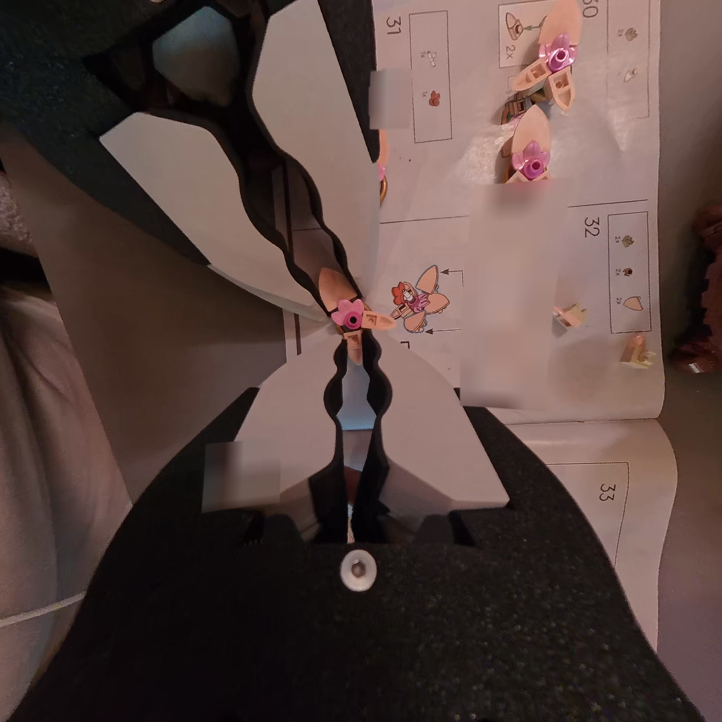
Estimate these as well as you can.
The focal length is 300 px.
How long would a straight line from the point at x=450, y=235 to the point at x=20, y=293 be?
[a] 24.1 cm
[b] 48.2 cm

[a]

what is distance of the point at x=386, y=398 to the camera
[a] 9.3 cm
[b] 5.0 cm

[a]

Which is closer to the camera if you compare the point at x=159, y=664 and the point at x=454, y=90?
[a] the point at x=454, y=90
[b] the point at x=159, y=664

[b]

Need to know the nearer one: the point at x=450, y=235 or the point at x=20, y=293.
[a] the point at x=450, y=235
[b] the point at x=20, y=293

[a]

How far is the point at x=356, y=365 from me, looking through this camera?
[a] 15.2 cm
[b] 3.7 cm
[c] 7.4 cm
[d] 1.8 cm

[a]

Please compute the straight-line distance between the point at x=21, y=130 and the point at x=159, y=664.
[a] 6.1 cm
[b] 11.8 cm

[b]

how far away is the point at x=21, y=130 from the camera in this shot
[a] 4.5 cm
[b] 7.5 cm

[b]

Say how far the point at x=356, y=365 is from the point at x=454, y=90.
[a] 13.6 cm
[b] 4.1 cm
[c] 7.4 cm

[a]

